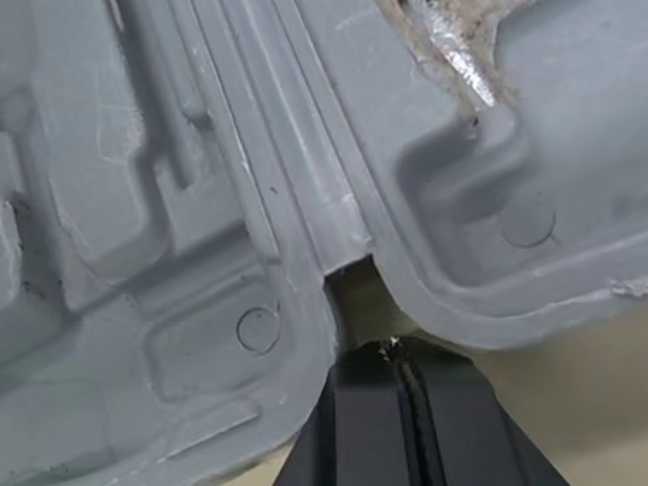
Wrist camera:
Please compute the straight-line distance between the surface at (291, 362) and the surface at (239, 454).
0.015 m.
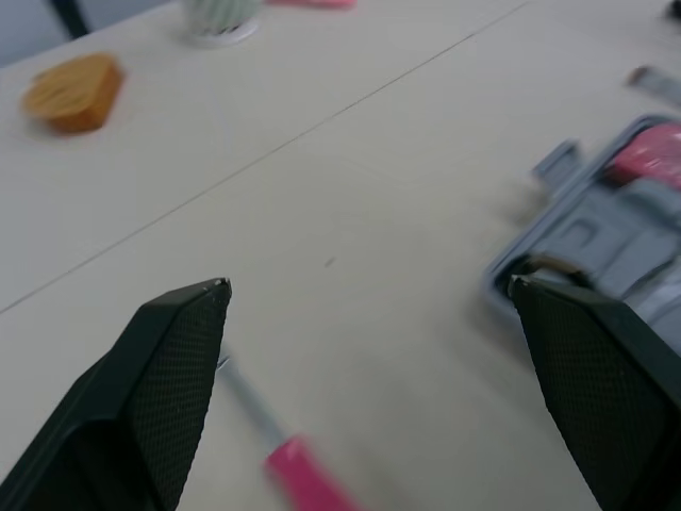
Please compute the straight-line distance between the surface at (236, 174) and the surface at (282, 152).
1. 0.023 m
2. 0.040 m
2
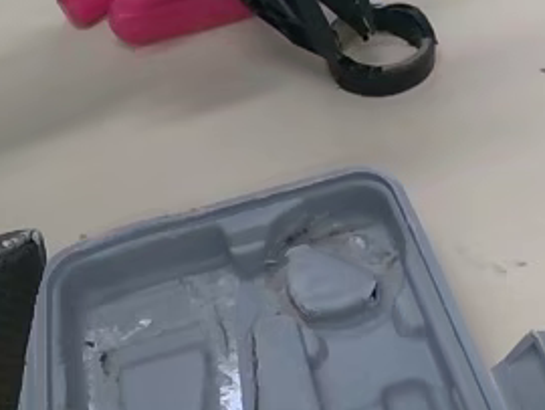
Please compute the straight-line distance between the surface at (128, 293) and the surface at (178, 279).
0.017 m.
